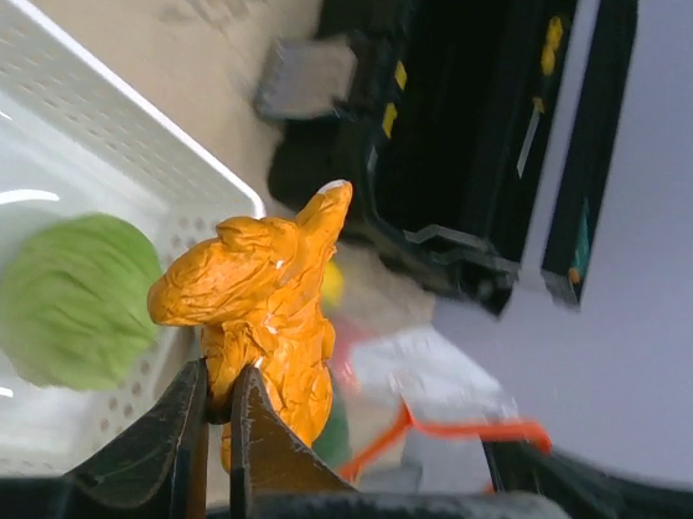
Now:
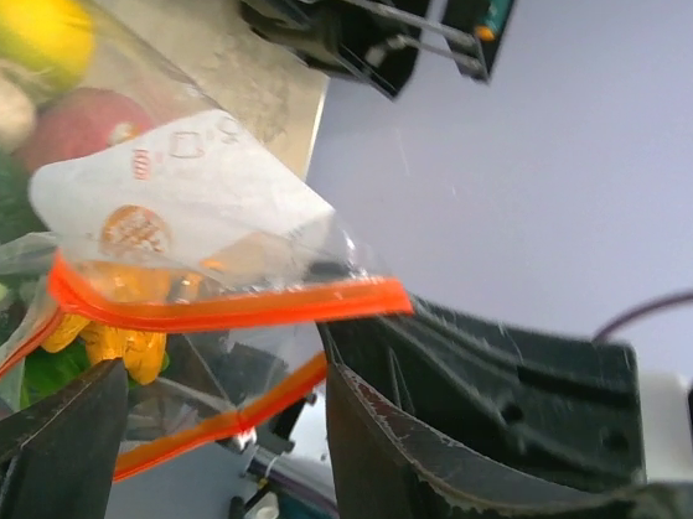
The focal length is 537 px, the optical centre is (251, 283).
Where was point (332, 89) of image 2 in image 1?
[438, 307]
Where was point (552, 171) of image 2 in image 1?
[646, 383]
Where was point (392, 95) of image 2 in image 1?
[495, 315]
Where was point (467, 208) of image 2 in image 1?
[570, 412]
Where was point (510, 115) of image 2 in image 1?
[599, 334]
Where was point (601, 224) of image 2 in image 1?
out of view
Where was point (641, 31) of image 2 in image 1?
out of view
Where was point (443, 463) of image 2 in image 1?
on the gripper
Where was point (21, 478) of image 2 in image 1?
on the gripper
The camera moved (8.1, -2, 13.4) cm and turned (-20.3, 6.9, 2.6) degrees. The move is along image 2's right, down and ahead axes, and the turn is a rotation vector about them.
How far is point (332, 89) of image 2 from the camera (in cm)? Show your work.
In image 1: (438, 307)
Lens distortion: small
Corrected for the turn = (438, 307) rotated by (20.3, -6.9, -2.6) degrees = (371, 106)
Disparity in x = 371 - 332 = 39 px
Pixels from centre = 371 - 251 = 120 px
Depth = (focal length * move right - pixels from centre * move ahead) / disparity = (537 * 8.1 - 120 * 13.4) / 39 = (4349.7 - 1608) / 39 = 2741.7 / 39 = 70.3 cm
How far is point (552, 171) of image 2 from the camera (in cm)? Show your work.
In image 1: (646, 383)
Lens distortion: small
Corrected for the turn = (646, 383) rotated by (20.3, -6.9, -2.6) degrees = (554, 175)
Disparity in y = 175 - 171 = 4 px, too small to triangulate
Depth by eye ≈ 58.7 cm
